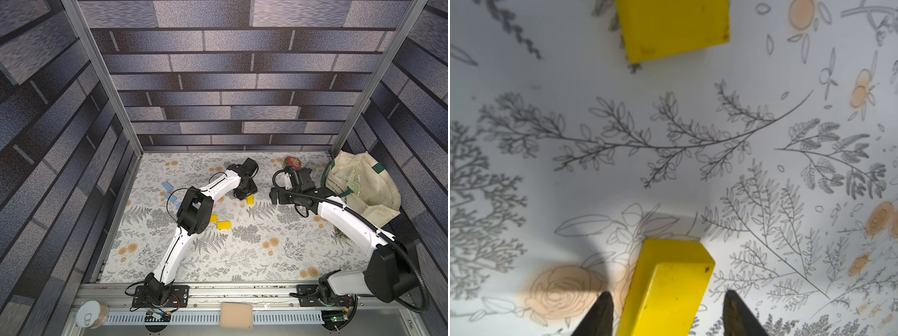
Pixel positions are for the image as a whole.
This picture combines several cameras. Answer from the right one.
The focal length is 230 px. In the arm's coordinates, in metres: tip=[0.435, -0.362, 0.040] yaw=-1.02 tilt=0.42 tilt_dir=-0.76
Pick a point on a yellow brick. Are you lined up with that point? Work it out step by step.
Yellow brick: at (663, 307)
Spot straight below the gripper: (664, 300)
Gap right in the image ≈ -0.002 m
Gap up in the image ≈ 0.001 m
Image right, in the arm's axes = (cos(yaw), sin(yaw)) = (cos(-1.02), sin(-1.02)) = (0.523, -0.852)
Image up, in the arm's axes = (-sin(yaw), cos(yaw)) = (0.852, 0.523)
Move = gap right × image right + gap up × image up = -0.002 × (0.523, -0.852) + 0.001 × (0.852, 0.523) = (0.000, 0.002) m
New position = tip + move = (0.435, -0.362) + (0.000, 0.002) = (0.435, -0.360) m
Distance to move = √(0.000² + 0.002²) = 0.002 m
Lined up (within 0.02 m)? 0.002 < 0.02, so yes
